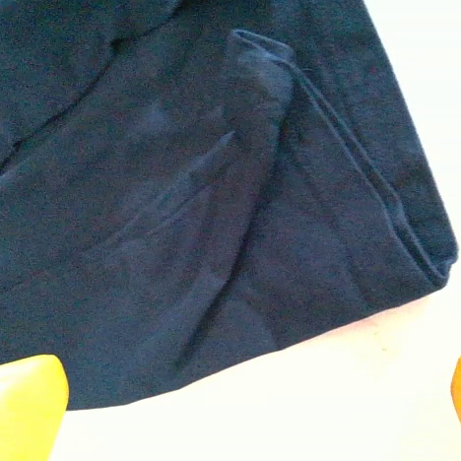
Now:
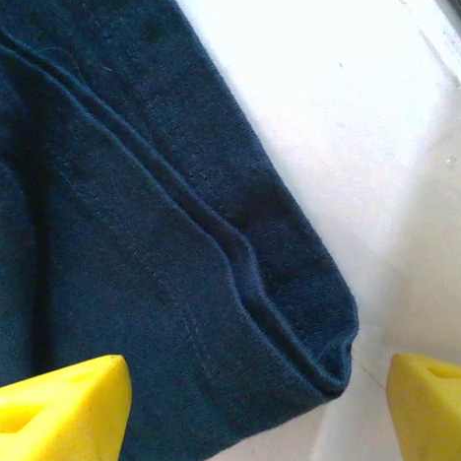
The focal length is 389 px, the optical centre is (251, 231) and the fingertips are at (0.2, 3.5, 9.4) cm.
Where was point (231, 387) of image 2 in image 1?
[373, 275]
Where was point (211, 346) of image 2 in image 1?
[364, 251]
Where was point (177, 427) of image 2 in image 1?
[329, 300]
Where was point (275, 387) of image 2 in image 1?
[403, 275]
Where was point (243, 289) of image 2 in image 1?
[393, 219]
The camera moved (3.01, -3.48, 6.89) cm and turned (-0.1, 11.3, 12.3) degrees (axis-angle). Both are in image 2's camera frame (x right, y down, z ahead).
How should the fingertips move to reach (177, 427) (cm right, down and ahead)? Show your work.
Match in image 1: (329, 300)
Lens distortion: small
Without the rotation = (329, 300) rotated by (0.1, -11.3, -12.3) degrees = (264, 288)
Disparity in y = 288 − 427 = -139 px
Pixels from centre = 288 − 231 = 57 px
Depth = (focal length × move down − pixels from centre × move ahead) / disparity = (389 × (-3.48) − 57 × 6.89) / (-139) = (-1353.72 − 392.73) / (-139) = -1746.45 / (-139) = 12.6 cm
Right of the camera = (x − centre x) × depth / focal length = (177 − 251) × 12.6 / 389 = -2.4 cm
Down from the camera = (y − centre y) × depth / focal length = (427 − 231) × 12.6 / 389 = 6.3 cm
From the fingertips = (right, down, depth) − fingertips = (-2.4, 6.3, 12.6) − (0.2, 3.5, 9.4) = (-2.6, 2.8, 3.2) cm
If I closed now, would that point be between the fingertips? no
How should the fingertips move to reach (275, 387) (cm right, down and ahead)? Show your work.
Match in image 1: (403, 275)
Lens distortion: small
Without the rotation = (403, 275) rotated by (0.1, -11.3, -12.3) degrees = (326, 248)
Disparity in y = 248 − 387 = -139 px
Pixels from centre = 248 − 231 = 17 px
Depth = (focal length × move down − pixels from centre × move ahead) / disparity = (389 × (-3.48) − 17 × 6.89) / (-139) = (-1353.72 − 117.13) / (-139) = -1470.85 / (-139) = 10.6 cm
Right of the camera = (x − centre x) × depth / focal length = (275 − 251) × 10.6 / 389 = 0.7 cm
Down from the camera = (y − centre y) × depth / focal length = (387 − 231) × 10.6 / 389 = 4.3 cm
From the fingertips = (right, down, depth) − fingertips = (0.7, 4.3, 10.6) − (0.2, 3.5, 9.4) = (0.5, 0.8, 1.2) cm
If I closed now, would that point be between the fingertips? maybe
